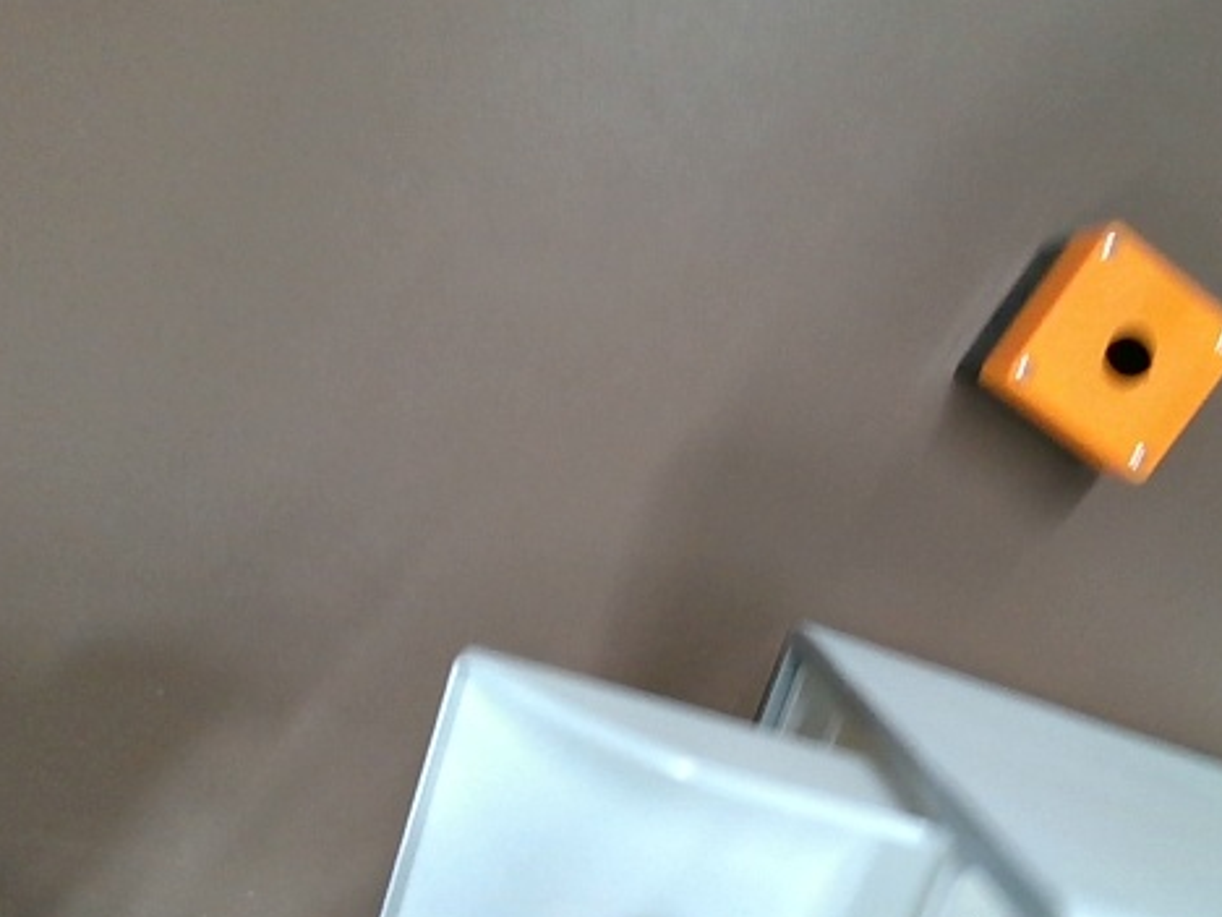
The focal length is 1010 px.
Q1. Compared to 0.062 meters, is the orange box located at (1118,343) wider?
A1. yep

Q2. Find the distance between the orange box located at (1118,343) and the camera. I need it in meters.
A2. 0.412 meters

